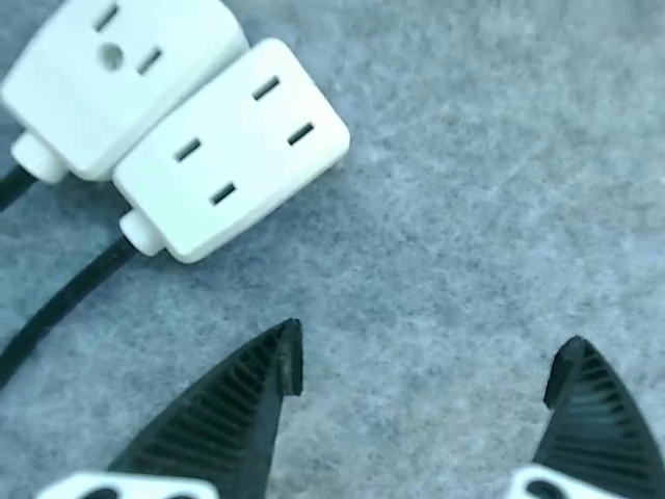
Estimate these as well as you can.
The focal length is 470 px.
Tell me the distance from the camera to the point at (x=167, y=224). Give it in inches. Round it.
about 4 inches

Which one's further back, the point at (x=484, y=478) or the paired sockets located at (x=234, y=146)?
the point at (x=484, y=478)

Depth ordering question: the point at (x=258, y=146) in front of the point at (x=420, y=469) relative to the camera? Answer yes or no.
yes

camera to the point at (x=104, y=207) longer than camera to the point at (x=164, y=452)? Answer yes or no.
yes

